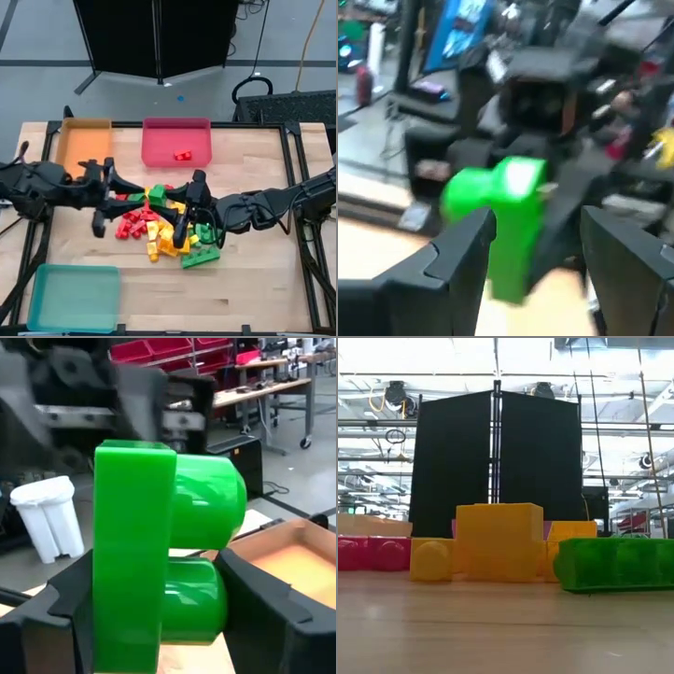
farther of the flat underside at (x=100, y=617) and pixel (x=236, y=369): Pixel (x=236, y=369).
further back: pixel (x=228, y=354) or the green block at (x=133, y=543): Pixel (x=228, y=354).
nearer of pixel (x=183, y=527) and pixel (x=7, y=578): Pixel (x=183, y=527).
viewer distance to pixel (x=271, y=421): 15 feet.
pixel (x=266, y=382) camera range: 12 feet.
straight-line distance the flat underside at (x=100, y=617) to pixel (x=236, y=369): 15 feet.
